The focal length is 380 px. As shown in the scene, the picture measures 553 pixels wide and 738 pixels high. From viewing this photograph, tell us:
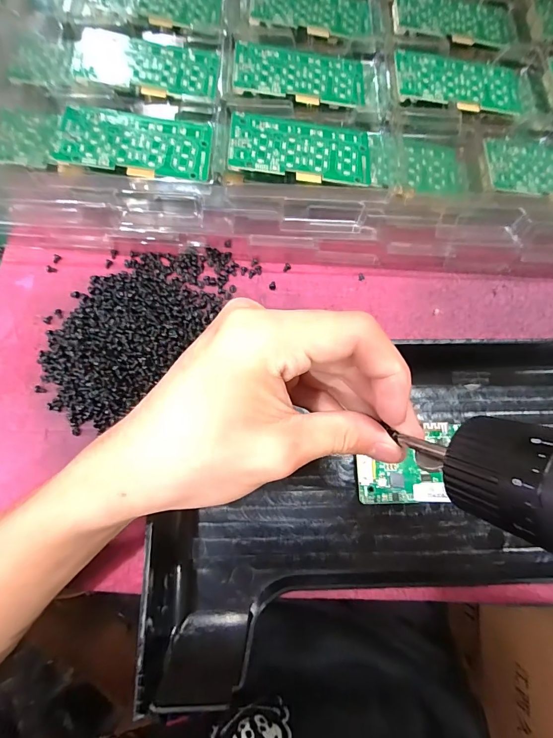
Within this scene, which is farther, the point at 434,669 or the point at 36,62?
the point at 434,669

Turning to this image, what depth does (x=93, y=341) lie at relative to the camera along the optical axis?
25.5 cm

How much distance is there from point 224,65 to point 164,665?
37.7 centimetres

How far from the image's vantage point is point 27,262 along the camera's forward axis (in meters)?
0.279

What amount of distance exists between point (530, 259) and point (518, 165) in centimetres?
6.8

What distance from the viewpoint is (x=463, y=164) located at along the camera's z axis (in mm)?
282

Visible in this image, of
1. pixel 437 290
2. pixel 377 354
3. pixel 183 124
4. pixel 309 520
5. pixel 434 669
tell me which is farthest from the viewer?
pixel 434 669

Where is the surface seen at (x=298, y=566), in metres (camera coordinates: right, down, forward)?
(0.013, 0.119, 0.232)

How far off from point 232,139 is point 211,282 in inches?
3.72

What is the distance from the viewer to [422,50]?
0.294m

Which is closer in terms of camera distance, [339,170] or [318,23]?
[339,170]

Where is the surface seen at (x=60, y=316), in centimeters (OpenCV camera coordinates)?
(-15.2, -3.7, 27.0)

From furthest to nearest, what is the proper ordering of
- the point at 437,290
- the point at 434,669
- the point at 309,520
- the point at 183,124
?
the point at 434,669 → the point at 437,290 → the point at 183,124 → the point at 309,520

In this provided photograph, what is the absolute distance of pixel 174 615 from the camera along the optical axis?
21.1 cm

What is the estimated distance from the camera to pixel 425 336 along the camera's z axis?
11.00 inches

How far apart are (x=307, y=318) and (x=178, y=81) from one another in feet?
0.809

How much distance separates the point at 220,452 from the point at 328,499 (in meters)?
0.126

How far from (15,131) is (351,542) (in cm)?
35.2

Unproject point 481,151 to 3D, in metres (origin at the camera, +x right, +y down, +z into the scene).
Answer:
(0.149, -0.158, 0.279)

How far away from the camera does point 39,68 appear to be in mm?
281

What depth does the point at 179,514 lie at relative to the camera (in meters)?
0.226

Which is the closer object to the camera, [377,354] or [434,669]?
[377,354]

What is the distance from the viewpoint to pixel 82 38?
0.274 m
